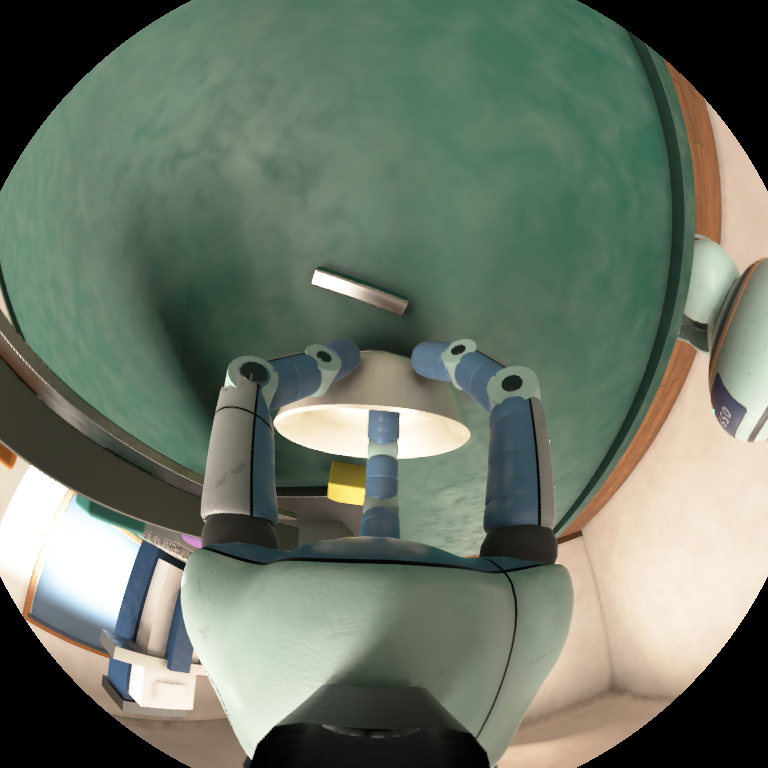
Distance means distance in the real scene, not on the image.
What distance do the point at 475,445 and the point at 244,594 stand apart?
269 mm

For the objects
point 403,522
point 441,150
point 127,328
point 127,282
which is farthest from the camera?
point 403,522

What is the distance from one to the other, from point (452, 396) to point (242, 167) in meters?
0.203

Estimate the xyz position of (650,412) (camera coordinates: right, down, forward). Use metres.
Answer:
(2.228, 0.238, 1.330)

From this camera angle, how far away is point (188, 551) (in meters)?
0.685

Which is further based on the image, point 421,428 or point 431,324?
point 421,428

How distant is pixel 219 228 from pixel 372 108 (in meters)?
0.131

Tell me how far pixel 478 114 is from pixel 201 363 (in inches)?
11.82

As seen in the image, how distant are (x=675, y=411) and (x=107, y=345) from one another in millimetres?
3216

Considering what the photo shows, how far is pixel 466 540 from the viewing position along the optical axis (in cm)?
46.5

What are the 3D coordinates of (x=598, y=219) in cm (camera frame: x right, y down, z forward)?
(16.0, -12.3, 11.8)

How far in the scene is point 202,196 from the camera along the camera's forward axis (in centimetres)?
11.8

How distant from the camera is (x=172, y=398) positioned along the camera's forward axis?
9.36 inches

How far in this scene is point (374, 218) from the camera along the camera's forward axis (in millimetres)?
138

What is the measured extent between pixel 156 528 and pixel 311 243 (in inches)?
50.13

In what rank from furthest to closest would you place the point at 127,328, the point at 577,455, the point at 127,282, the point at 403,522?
the point at 403,522 → the point at 577,455 → the point at 127,328 → the point at 127,282

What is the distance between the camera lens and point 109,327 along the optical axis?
0.176 m

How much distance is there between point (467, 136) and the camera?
0.100m

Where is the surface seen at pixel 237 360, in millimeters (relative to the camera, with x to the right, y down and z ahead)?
(-48, -8, 75)

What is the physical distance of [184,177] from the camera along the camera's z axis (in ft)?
0.346

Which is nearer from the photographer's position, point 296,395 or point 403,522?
point 296,395

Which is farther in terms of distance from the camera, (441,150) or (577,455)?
(577,455)

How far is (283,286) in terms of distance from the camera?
16.6cm
